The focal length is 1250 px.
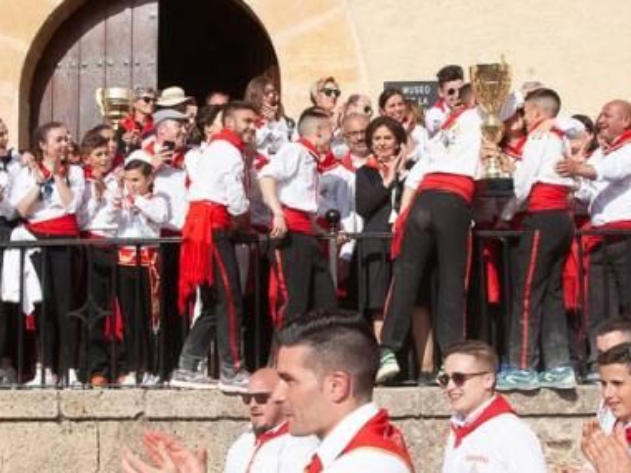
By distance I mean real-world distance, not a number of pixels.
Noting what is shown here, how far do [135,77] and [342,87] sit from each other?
1.86 metres

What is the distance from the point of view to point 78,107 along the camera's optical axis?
10807 mm

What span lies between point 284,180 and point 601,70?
3733 mm

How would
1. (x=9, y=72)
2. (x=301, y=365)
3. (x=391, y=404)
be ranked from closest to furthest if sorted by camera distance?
(x=301, y=365) → (x=391, y=404) → (x=9, y=72)

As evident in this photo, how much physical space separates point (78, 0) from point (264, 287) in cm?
402

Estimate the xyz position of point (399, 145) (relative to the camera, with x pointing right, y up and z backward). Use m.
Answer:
(0.51, 0.56, -7.76)

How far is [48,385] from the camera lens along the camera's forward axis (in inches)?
286

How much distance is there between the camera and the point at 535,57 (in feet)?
33.5

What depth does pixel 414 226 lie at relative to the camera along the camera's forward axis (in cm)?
710

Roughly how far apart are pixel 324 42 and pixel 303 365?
6.81 meters

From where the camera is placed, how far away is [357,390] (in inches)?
151

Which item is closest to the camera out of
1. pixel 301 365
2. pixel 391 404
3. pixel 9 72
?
pixel 301 365

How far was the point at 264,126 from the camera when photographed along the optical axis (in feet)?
28.0

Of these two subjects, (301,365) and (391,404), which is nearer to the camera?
(301,365)

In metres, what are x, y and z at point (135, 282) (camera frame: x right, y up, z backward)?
(-1.10, -0.28, -7.58)

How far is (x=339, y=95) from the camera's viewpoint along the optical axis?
9.78m

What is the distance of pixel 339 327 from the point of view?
153 inches

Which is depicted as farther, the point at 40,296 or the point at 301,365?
the point at 40,296

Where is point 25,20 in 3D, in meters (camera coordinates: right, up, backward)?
(-2.42, 1.80, -10.47)

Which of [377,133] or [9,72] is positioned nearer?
[377,133]

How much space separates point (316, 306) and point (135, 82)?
411 centimetres

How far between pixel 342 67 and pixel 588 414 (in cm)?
429

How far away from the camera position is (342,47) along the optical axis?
10.3 m
